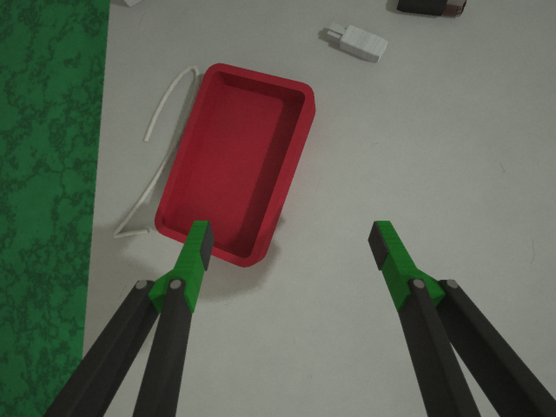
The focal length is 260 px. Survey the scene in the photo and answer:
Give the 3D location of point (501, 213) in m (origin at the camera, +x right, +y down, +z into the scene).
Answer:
(0.185, 0.004, 0.215)

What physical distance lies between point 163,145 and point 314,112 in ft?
0.534

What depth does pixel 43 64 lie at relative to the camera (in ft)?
4.307

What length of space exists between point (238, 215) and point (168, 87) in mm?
159

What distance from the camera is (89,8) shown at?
1.281 meters

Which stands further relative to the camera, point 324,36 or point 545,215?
point 324,36

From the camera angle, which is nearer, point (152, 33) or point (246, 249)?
point (246, 249)

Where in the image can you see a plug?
(358, 42)

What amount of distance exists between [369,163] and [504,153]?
0.108 m

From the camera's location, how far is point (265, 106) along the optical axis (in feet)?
0.842

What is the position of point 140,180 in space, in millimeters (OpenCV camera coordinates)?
(-149, -31, 281)

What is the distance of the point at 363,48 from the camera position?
0.766 feet

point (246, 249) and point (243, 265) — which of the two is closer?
point (243, 265)

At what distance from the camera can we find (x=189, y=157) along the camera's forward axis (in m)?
0.254

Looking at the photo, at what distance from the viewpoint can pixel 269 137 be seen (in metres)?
0.254

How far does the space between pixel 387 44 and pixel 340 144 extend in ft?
0.335

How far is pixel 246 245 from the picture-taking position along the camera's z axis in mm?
251

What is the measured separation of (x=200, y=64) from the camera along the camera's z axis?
0.908ft

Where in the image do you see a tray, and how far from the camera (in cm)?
(237, 161), 25.8 cm
